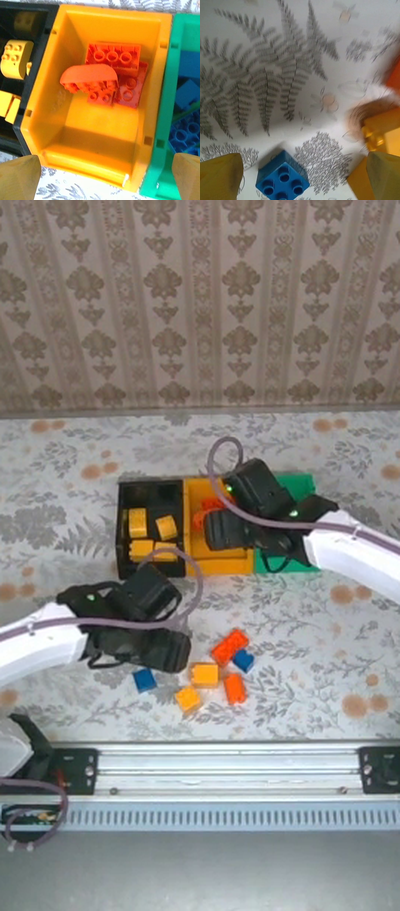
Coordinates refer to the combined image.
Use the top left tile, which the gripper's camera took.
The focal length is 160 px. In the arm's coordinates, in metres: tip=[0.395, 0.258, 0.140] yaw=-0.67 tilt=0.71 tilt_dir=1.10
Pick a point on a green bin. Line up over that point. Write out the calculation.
Green bin: pixel (163, 104)
Spot straight below the gripper: (121, 150)
Gap right in the image ≈ 0.043 m
Gap up in the image ≈ 0.041 m
Image right, in the arm's axes = (cos(yaw), sin(yaw)) = (cos(-0.67), sin(-0.67)) = (0.784, -0.621)
Image up, in the arm's axes = (-sin(yaw), cos(yaw)) = (0.621, 0.784)
Move = gap right × image right + gap up × image up = 0.043 × (0.784, -0.621) + 0.041 × (0.621, 0.784) = (0.059, 0.005) m
Target = tip + move = (0.395, 0.258) + (0.059, 0.005) = (0.454, 0.263) m
Length of the move = √(0.059² + 0.005²) = 0.059 m
Already lined up (within 0.02 m)? 0.059 ≥ 0.02, so no
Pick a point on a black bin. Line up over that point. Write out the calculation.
Black bin: pixel (8, 85)
Spot straight below the gripper: (121, 150)
Gap right in the image ≈ -0.173 m
Gap up in the image ≈ 0.100 m
Image right, in the arm's axes = (cos(yaw), sin(yaw)) = (cos(-0.67), sin(-0.67)) = (0.784, -0.621)
Image up, in the arm's axes = (-sin(yaw), cos(yaw)) = (0.621, 0.784)
Move = gap right × image right + gap up × image up = -0.173 × (0.784, -0.621) + 0.100 × (0.621, 0.784) = (-0.074, 0.186) m
Target = tip + move = (0.395, 0.258) + (-0.074, 0.186) = (0.321, 0.444) m
Length of the move = √((-0.074)² + 0.186²) = 0.200 m
Already lined up (within 0.02 m)? 0.200 ≥ 0.02, so no
